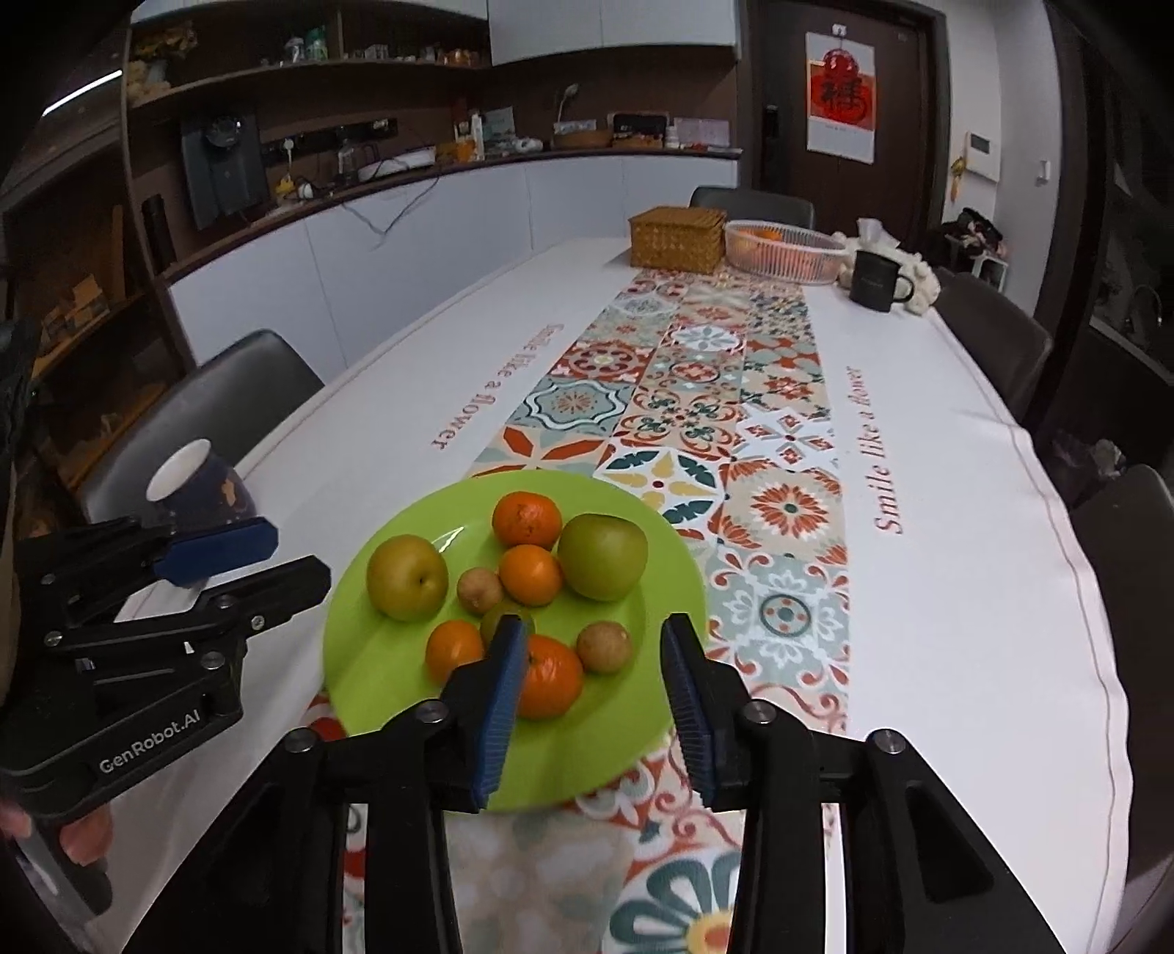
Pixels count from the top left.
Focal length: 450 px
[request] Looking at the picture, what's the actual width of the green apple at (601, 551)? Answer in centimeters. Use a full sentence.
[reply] The true width of the green apple at (601, 551) is 5 centimeters.
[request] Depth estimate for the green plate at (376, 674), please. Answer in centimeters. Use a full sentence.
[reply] The range from the camera to the green plate at (376, 674) is 22 centimeters.
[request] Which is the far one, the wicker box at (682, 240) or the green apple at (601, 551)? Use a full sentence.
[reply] Between the wicker box at (682, 240) and the green apple at (601, 551), the one lying at greater depth is the wicker box.
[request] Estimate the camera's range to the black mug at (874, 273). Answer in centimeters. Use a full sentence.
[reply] The estimated depth of the black mug at (874, 273) from the camera is 58 centimeters.
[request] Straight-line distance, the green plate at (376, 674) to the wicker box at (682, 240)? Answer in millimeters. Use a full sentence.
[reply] In the real scene, the green plate at (376, 674) and the wicker box at (682, 240) are separated by 784 millimeters, point to point.
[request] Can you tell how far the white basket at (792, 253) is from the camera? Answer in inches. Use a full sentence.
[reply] The camera is separated from the white basket at (792, 253) by 26 inches.
